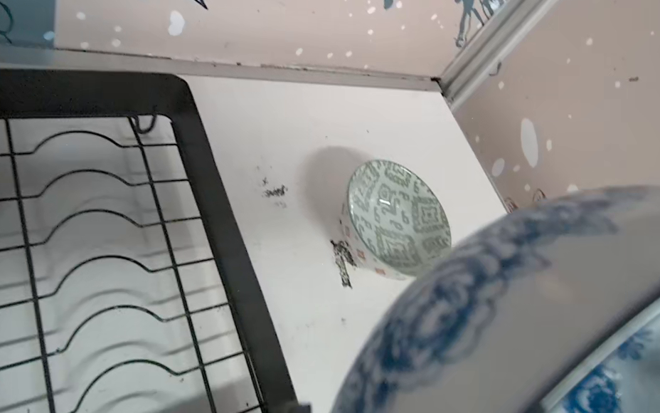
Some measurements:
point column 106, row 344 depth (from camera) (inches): 13.0
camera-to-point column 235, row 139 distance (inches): 19.2
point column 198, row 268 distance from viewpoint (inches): 15.2
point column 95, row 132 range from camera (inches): 15.4
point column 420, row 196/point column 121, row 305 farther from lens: point column 420, row 196
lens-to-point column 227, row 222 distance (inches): 14.5
